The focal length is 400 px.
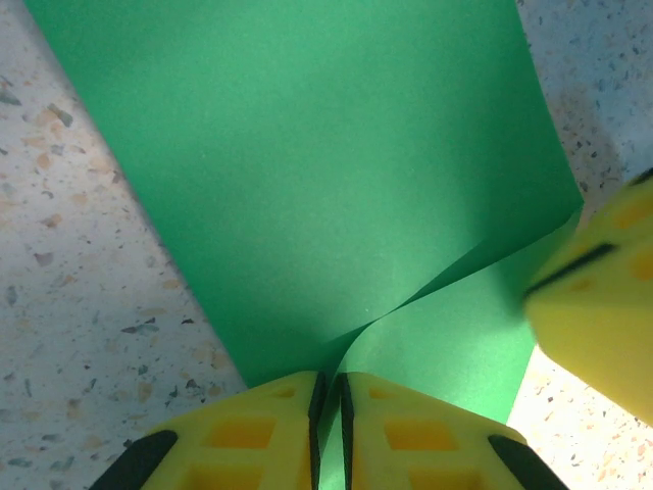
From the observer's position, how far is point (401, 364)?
0.097 meters

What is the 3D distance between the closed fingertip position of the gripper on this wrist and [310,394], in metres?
0.018

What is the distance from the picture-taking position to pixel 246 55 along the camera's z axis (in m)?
0.081

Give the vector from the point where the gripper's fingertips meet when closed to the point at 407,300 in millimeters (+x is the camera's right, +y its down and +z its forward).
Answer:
(18, -21, 3)

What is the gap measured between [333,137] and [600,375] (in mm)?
72

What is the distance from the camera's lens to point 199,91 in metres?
0.080

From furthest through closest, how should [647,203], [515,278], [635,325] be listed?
1. [515,278]
2. [647,203]
3. [635,325]

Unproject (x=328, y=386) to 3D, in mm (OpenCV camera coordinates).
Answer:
(0, 33, 93)

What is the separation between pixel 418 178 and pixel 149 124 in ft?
0.196

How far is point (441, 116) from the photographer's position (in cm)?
9.4

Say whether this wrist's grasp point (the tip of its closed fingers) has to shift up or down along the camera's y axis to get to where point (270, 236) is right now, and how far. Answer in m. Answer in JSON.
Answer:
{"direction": "up", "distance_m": 0.036}

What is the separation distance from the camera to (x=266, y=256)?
87 mm

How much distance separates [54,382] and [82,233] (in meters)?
0.031

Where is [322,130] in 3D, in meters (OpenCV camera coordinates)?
(-0.001, -0.025, 0.087)

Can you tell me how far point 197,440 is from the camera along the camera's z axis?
2.40 inches

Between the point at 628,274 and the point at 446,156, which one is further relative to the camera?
the point at 446,156

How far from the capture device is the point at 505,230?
0.335 feet

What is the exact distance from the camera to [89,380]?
81mm

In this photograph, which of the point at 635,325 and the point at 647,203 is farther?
the point at 647,203

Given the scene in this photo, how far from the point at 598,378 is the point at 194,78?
0.326ft

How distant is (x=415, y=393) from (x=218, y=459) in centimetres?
3.8

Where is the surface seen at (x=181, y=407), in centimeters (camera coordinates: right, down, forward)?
(-3.2, 3.6, 8.6)

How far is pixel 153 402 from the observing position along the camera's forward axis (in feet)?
0.277

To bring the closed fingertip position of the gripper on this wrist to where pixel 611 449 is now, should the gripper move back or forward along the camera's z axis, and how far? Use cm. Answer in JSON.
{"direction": "forward", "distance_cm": 2.8}

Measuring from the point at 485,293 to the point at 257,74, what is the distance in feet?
0.247

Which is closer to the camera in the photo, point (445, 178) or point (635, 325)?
point (635, 325)

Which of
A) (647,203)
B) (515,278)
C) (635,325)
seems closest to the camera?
(635,325)
